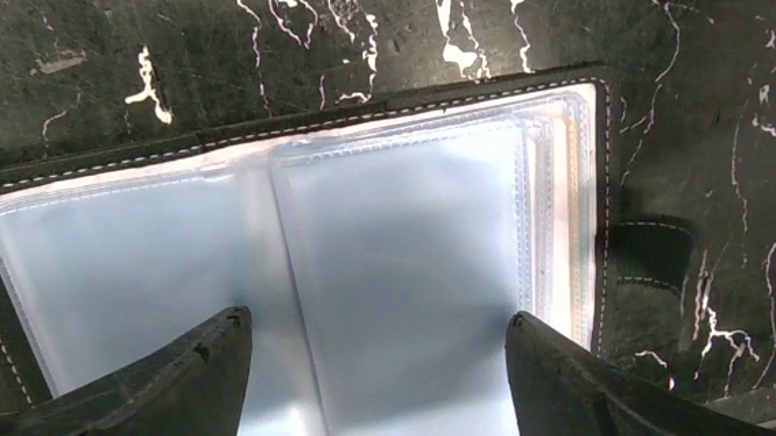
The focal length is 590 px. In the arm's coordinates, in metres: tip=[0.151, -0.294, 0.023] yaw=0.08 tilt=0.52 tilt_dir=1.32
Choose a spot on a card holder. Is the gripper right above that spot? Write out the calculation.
Card holder: at (295, 262)
Spot straight below the gripper: (375, 323)
Offset right in the image ~ -0.019 m
Offset up in the image ~ 0.019 m
Image right, in the arm's axes = (cos(yaw), sin(yaw)) = (cos(0.08), sin(0.08)) = (0.997, 0.080)
Image up, in the arm's axes = (-sin(yaw), cos(yaw)) = (-0.080, 0.997)
Move = offset right * image right + offset up * image up = -0.019 * (0.997, 0.080) + 0.019 * (-0.080, 0.997) = (-0.020, 0.017) m
New position = tip + move = (0.151, -0.294) + (-0.020, 0.017) = (0.131, -0.277) m
Distance to move = sqrt((-0.020)**2 + 0.017**2) = 0.026 m
Lined up (within 0.02 m)? 0.026 >= 0.02, so no
